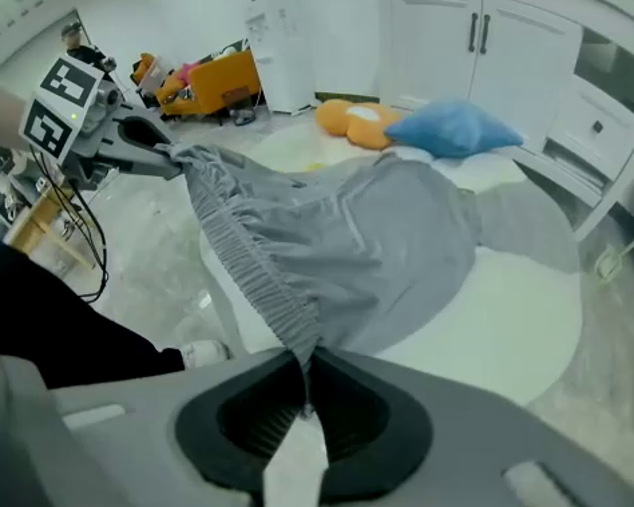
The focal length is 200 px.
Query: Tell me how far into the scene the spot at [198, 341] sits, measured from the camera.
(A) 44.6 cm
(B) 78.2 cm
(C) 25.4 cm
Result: (A)
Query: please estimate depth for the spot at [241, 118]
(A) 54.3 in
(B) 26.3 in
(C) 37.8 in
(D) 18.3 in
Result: (A)
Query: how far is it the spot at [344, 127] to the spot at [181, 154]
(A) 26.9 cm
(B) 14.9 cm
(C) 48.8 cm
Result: (C)
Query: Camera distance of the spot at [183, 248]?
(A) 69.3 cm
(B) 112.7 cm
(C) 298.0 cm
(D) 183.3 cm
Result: (A)
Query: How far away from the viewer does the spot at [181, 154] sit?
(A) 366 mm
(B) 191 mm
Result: (B)
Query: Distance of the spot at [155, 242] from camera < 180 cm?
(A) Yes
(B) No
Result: (A)
